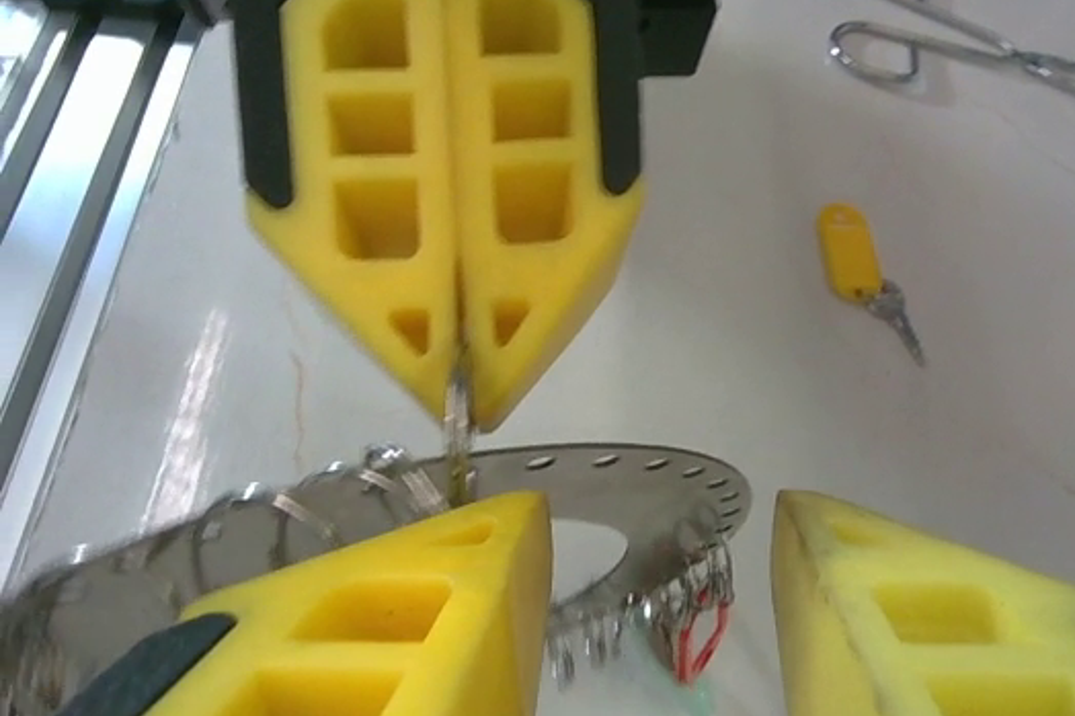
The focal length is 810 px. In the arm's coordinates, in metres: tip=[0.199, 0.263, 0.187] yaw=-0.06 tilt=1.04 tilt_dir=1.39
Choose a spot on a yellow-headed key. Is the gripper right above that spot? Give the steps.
Yellow-headed key: at (854, 257)
Spot straight below the gripper: (539, 663)
Error right in the image ≈ 0.115 m
Error up in the image ≈ 0.152 m
Image right, in the arm's axes = (cos(yaw), sin(yaw)) = (cos(-0.06), sin(-0.06)) = (0.998, -0.060)
Image up, in the arm's axes = (-sin(yaw), cos(yaw)) = (0.060, 0.998)
Move = error right · image right + error up · image up = 0.115 · (0.998, -0.060) + 0.152 · (0.060, 0.998) = (0.124, 0.145) m
Goal = tip + move = (0.199, 0.263) + (0.124, 0.145) = (0.323, 0.408) m
Length of the move = √(0.124² + 0.145²) = 0.191 m
Lined up (within 0.02 m)? 0.191 ≥ 0.02, so no
